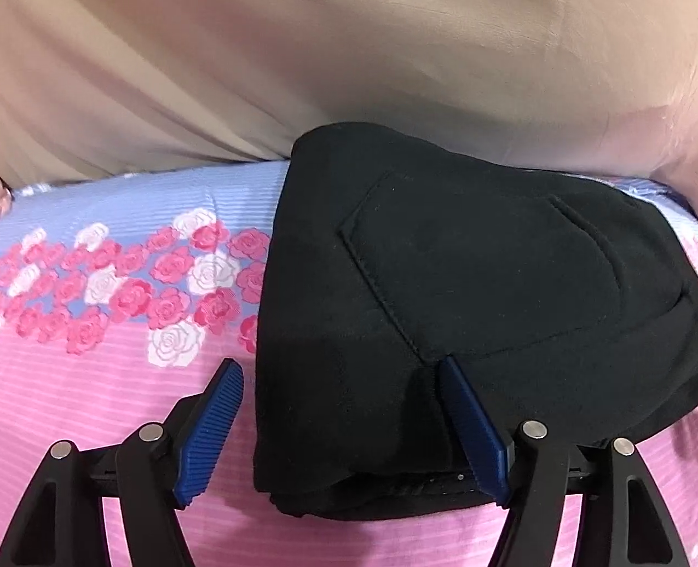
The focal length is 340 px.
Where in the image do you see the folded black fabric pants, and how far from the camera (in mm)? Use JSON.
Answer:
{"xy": [476, 283], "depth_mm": 127}

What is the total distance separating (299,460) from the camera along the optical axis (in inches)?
3.73

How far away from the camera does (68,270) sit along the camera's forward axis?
201 mm

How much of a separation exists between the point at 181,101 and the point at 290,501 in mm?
284

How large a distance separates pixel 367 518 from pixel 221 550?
0.211ft

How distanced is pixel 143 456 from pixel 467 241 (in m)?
0.139

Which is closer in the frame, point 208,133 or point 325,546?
point 325,546

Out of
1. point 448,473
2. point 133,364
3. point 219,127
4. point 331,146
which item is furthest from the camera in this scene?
point 219,127

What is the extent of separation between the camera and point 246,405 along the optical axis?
150mm

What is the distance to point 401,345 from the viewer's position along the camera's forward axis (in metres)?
0.113

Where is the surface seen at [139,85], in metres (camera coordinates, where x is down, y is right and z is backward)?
(-0.162, -0.170, -0.204)

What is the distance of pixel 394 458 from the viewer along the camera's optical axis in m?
0.092

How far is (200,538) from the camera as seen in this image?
0.104 metres

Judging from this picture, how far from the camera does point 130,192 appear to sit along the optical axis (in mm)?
272

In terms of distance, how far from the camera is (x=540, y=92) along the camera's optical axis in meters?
0.197

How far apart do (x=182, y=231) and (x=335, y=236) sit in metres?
0.152

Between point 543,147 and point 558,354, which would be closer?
point 558,354

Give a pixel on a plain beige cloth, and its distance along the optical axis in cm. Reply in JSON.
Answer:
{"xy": [339, 47], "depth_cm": 18.3}

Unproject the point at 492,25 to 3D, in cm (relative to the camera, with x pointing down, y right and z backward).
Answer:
(-16.1, 9.2, -15.3)
